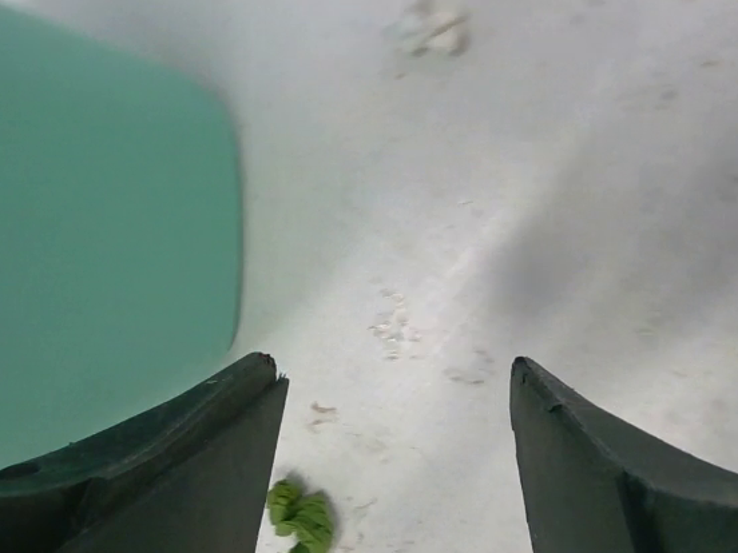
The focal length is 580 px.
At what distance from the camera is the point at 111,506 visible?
70 mm

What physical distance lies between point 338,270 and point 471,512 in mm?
148

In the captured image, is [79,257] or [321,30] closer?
[79,257]

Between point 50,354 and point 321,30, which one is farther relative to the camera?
point 321,30

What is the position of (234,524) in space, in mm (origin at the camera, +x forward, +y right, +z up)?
(114, -26, -49)

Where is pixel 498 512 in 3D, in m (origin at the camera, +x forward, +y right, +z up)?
(0.296, 0.068, -0.125)

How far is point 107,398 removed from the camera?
245 mm

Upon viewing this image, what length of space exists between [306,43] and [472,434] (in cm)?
22.1

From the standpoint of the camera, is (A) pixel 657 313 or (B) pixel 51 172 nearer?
(B) pixel 51 172

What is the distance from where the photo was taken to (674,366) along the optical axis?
0.841ft

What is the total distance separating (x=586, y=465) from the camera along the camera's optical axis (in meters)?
0.079

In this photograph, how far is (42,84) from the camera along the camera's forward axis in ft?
0.683

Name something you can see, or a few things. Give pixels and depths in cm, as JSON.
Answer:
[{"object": "green scrap", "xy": [304, 524], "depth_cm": 31.7}]

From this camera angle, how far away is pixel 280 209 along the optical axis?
32.3 centimetres

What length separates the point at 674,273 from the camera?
252 mm

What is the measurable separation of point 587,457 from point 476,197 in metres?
0.214

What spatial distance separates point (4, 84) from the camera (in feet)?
0.637

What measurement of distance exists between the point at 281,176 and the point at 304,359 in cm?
10.2
